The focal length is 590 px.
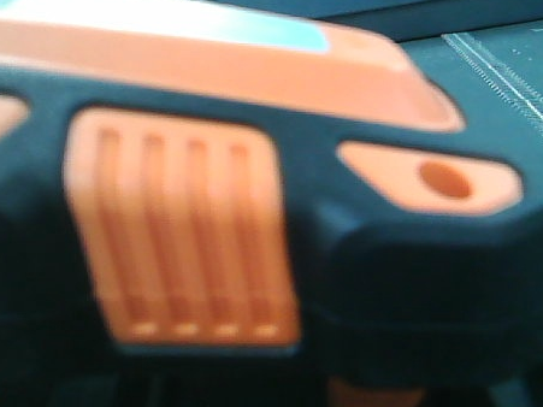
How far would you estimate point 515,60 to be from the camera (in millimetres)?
556

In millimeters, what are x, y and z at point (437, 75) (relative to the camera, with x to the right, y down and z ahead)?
(158, -122, 555)

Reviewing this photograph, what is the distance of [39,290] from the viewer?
62 millimetres

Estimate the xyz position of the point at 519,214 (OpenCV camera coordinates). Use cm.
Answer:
(2.5, 0.1, 6.0)

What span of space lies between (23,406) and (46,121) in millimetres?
48

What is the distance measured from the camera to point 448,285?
0.06 m

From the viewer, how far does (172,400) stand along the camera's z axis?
9.8 cm

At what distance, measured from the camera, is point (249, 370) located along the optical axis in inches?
2.75

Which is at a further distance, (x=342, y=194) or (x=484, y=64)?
(x=484, y=64)

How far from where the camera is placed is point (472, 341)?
65 mm

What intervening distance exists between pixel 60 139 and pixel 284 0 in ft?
2.08

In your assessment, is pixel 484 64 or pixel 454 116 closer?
pixel 454 116

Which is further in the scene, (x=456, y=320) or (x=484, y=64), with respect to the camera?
(x=484, y=64)

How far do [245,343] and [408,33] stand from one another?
2.153 feet

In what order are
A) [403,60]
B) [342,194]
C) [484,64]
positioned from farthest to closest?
[484,64] > [403,60] > [342,194]

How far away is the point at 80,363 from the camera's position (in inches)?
2.67

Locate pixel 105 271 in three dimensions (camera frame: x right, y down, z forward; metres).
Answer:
(-0.017, 0.007, 0.063)

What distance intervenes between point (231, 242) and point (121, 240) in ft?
0.04

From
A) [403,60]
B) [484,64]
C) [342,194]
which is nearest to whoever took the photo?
[342,194]

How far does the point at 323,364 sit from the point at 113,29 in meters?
0.05

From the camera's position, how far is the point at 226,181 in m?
0.06

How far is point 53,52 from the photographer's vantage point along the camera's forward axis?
67mm

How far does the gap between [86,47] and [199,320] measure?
3.3 cm
